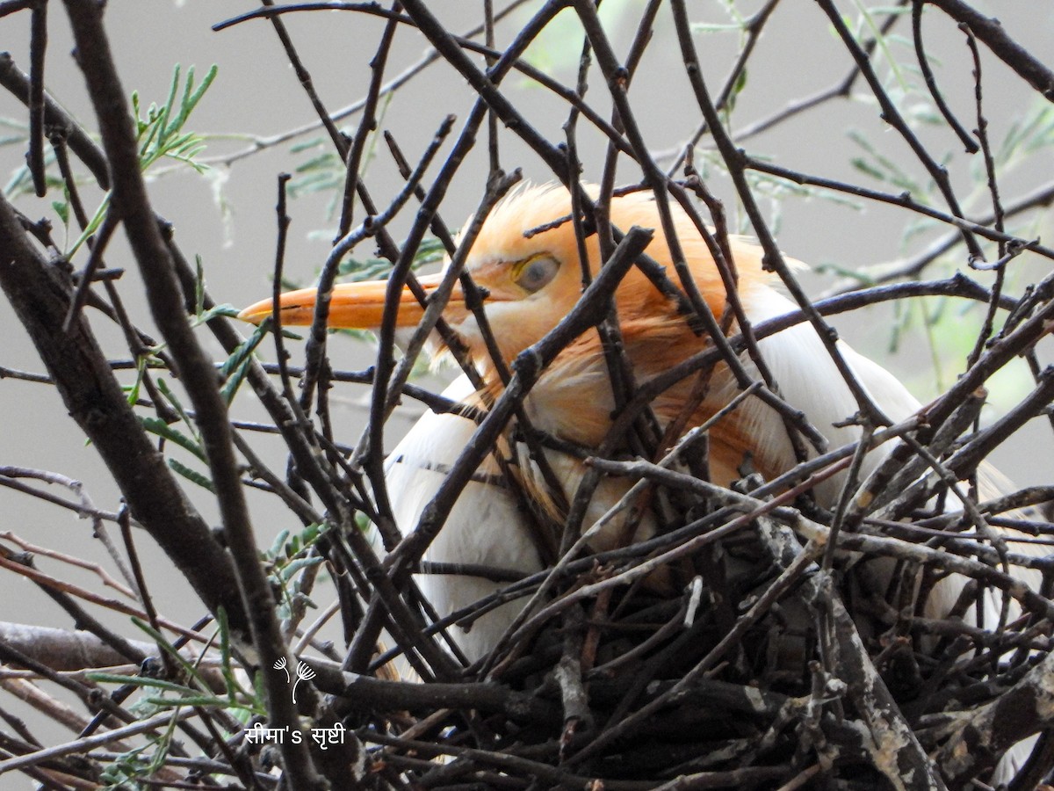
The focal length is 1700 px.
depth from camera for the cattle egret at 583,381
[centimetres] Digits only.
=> 41.8
